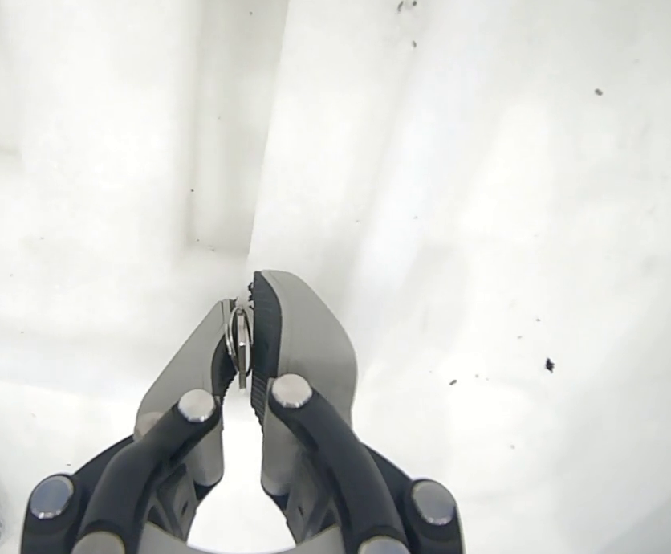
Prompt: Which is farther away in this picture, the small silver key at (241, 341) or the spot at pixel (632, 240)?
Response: the spot at pixel (632, 240)

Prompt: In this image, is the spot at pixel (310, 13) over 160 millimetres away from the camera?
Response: no

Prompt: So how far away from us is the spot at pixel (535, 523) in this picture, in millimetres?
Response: 276 millimetres

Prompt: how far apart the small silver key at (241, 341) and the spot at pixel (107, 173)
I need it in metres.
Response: 0.067 metres

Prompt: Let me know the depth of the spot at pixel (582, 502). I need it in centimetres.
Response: 26.6 centimetres

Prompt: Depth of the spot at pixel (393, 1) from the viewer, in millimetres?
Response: 98 millimetres

